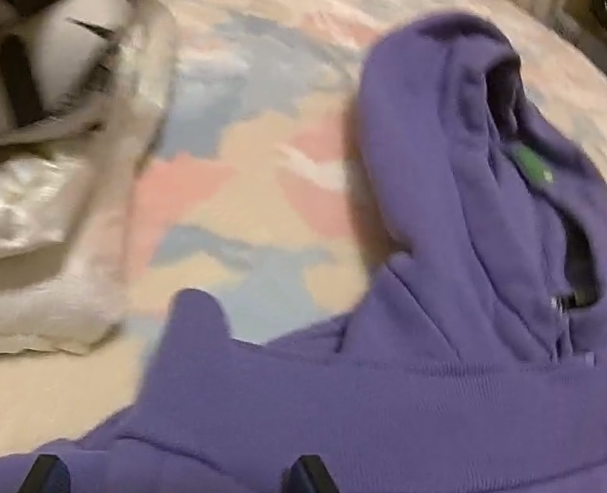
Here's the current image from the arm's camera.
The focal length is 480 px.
[request] Please give distance of pixel (110, 270) from pixel (429, 322). Report lengths in cm. No need to be exact.
[reply] Roughly 13 cm
[request] Estimate how far from the lens pixel (429, 322) is. Report lengths in cm. No need to be exact.
[reply] Roughly 20 cm
[request] depth from camera for pixel (135, 79)
Report lengths in cm. No need to be exact.
[reply] Roughly 25 cm
[request] If I'm looking through this camera, how far away is pixel (110, 270) in cm? No need to be exact.
[reply] Roughly 18 cm
[request] Camera distance of pixel (502, 432) in cm? No need to be exact.
[reply] Roughly 17 cm
[request] How far into the scene is pixel (325, 306), counting from the camera in cm? No need to be exact.
[reply] Roughly 22 cm
[request] depth of pixel (505, 274)
Report lengths in cm. No need to be exact.
[reply] Roughly 24 cm
